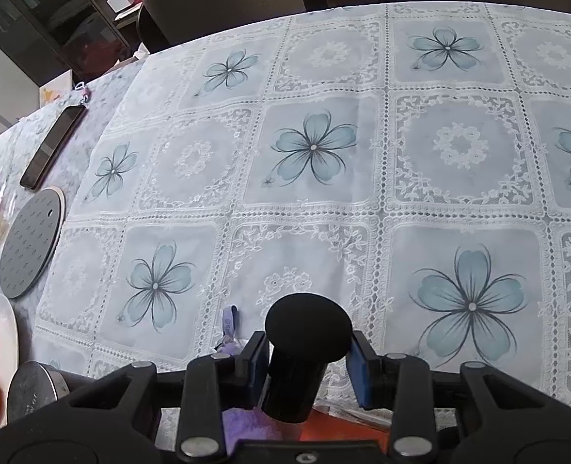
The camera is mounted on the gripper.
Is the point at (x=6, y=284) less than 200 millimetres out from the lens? no
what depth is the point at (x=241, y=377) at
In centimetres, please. 10.2 centimetres
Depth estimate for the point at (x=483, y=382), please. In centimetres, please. 7.5 centimetres
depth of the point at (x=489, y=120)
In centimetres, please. 26.7 centimetres
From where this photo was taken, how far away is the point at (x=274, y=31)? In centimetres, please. 42.5 centimetres
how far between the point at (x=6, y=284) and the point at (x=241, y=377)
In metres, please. 0.494 metres
